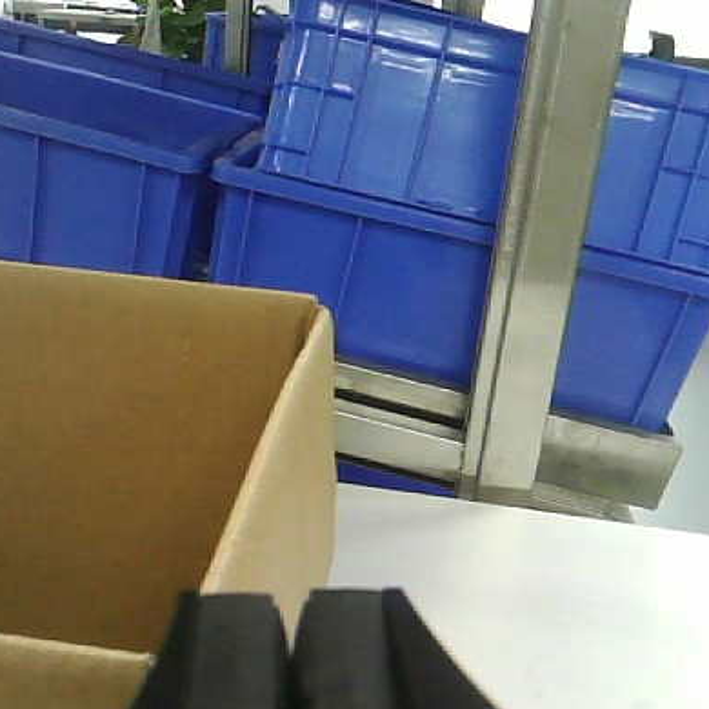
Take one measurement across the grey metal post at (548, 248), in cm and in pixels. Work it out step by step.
Physical size ≈ 6.5 cm
Endpoints: (497, 240), (578, 254)
Size in the image = sqrt((578 - 497)^2 + (254 - 240)^2) = 82 px
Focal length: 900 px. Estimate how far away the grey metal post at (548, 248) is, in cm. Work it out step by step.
Distance from the camera = focal length * physical size / size in the image = 900 * 6.5 / 82 = 71.3 cm
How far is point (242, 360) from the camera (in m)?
0.434
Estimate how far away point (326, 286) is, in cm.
80.0
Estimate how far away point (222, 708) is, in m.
0.083
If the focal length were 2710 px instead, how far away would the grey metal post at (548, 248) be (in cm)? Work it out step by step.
Distance from the camera = focal length * physical size / size in the image = 2710 * 6.5 / 82 = 214.8 cm
